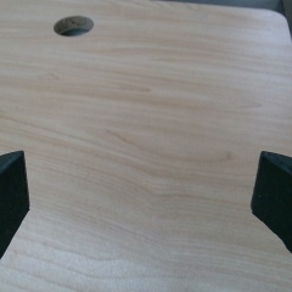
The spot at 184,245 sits 16.5 cm from the camera.
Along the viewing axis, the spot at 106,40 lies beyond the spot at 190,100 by 5.5 cm.
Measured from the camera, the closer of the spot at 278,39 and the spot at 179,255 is the spot at 179,255.
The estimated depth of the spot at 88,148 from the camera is 20.5 cm.
